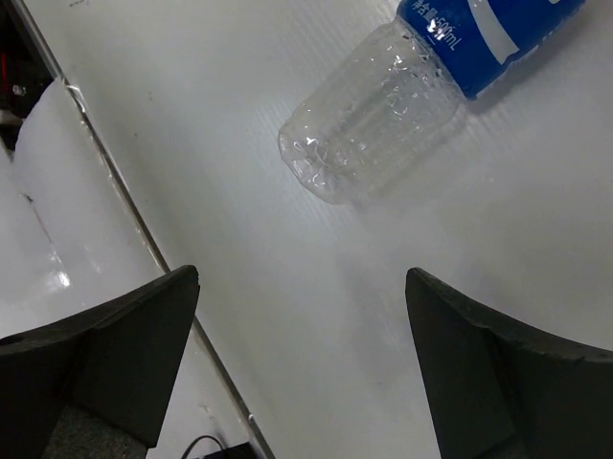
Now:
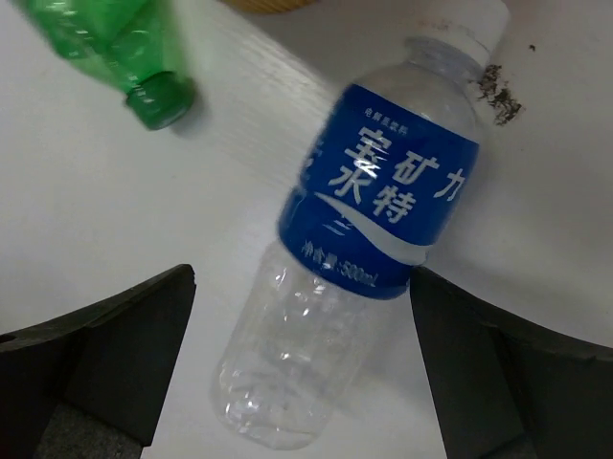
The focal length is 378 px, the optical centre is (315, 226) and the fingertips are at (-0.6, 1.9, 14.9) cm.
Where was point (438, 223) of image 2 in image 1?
[533, 28]
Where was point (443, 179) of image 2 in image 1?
out of view
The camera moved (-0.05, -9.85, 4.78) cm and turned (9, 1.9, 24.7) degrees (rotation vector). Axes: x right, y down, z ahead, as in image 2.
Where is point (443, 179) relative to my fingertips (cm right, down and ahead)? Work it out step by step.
In image 1: out of view, so can't triangulate
Depth ≈ 13.2 cm
Right of the camera = (x - centre x) × depth / focal length = (443 - 315) × 13.2 / 378 = 4.5 cm
Down from the camera = (y - centre y) × depth / focal length = (179 - 226) × 13.2 / 378 = -1.6 cm
From the fingertips = (right, down, depth) - fingertips = (4.5, -1.6, 13.2) - (-0.6, 1.9, 14.9) = (5.1, -3.5, -1.7) cm
Would closing now pinch that exact spot? no
